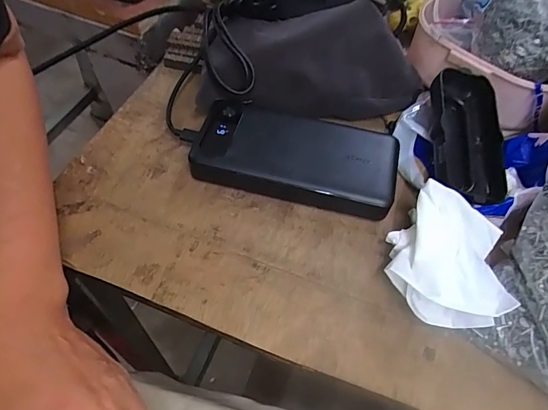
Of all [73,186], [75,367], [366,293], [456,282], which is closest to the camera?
[75,367]

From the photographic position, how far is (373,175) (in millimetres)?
307

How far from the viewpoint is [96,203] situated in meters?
0.302

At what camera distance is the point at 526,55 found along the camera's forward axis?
32.8cm

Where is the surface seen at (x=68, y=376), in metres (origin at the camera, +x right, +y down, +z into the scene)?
(-0.109, 0.091, 0.217)

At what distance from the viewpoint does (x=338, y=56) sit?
0.342 metres

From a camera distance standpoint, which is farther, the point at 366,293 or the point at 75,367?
the point at 366,293

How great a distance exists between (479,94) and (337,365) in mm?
240

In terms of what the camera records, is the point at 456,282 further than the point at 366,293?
No

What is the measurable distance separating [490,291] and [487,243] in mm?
40

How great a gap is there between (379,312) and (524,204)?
12.4 cm

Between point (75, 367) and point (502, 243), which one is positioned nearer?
point (75, 367)

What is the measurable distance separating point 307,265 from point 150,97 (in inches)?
8.24

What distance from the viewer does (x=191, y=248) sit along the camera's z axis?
28.8cm

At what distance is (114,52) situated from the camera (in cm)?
53.7

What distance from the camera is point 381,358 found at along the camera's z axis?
0.842 ft

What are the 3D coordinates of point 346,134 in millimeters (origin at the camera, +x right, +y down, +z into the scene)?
(57, -55, 320)

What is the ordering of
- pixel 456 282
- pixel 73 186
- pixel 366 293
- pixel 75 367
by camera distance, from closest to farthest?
pixel 75 367 → pixel 456 282 → pixel 366 293 → pixel 73 186

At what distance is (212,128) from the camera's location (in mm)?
322

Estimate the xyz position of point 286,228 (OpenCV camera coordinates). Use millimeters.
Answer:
(9, 17, 301)

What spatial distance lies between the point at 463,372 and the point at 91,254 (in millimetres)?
256

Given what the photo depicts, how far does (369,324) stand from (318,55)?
0.215 meters

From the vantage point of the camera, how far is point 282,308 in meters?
0.270
